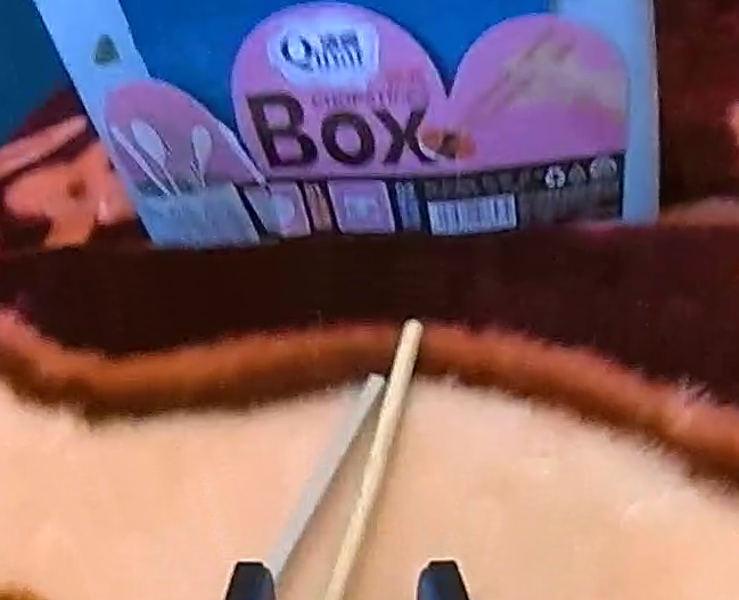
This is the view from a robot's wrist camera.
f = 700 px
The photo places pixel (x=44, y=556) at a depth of 15.5 cm.
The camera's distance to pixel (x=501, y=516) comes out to 13.7 cm.
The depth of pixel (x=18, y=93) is 69.2 cm.
